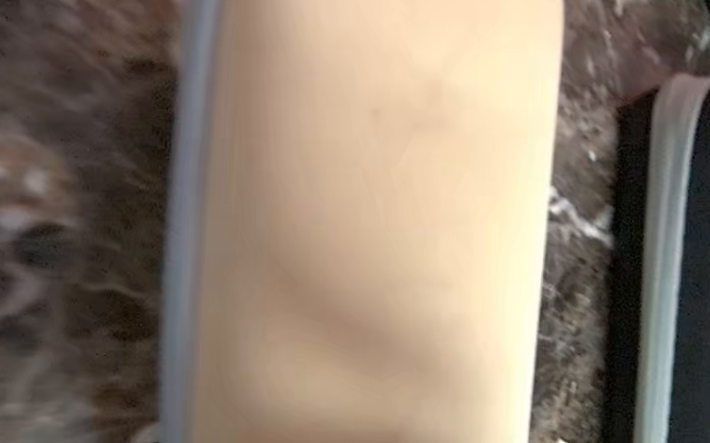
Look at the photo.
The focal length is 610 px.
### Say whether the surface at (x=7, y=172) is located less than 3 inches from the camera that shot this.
No.

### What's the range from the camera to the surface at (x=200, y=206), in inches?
The distance from the camera to the surface at (x=200, y=206) is 3.8 inches.

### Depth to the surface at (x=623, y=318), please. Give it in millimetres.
The camera is separated from the surface at (x=623, y=318) by 229 millimetres.

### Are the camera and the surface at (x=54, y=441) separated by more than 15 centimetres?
No.

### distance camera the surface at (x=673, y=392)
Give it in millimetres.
From the viewpoint of this photo, the surface at (x=673, y=392) is 211 millimetres away.

